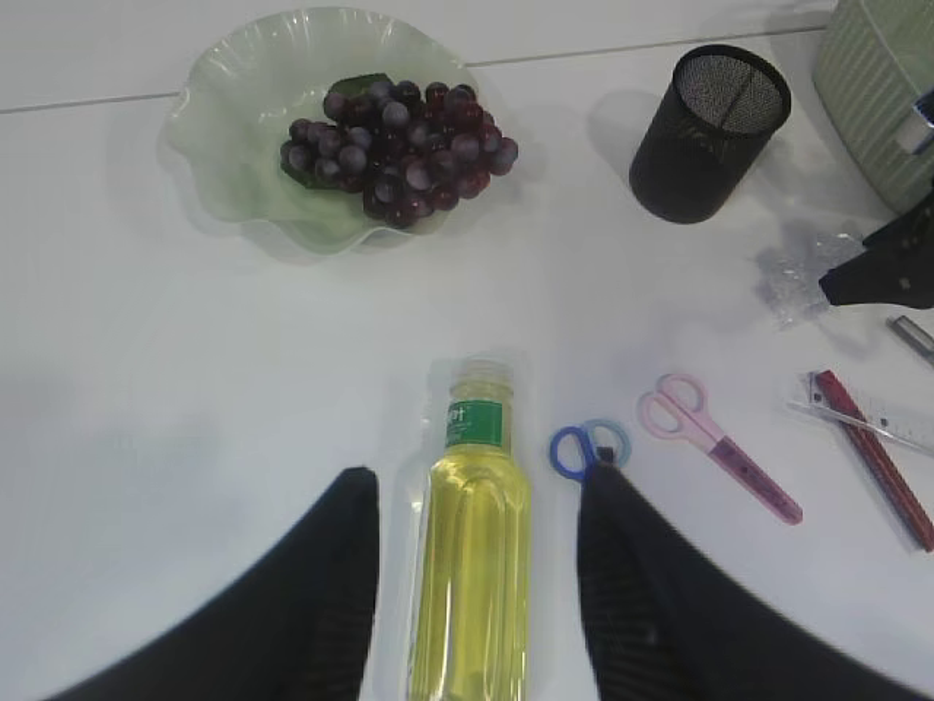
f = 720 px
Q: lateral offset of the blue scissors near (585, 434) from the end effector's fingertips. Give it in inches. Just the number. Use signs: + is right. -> +2.9
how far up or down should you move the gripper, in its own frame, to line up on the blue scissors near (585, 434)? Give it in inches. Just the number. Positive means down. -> +6.4
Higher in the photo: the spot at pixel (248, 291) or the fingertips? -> the spot at pixel (248, 291)
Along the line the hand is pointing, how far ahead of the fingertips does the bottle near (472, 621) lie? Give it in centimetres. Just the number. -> 21.2
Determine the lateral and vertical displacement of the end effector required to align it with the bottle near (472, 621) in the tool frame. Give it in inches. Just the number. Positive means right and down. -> [-0.1, +8.5]
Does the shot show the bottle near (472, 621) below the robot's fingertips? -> yes
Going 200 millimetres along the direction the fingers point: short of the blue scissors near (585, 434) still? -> yes
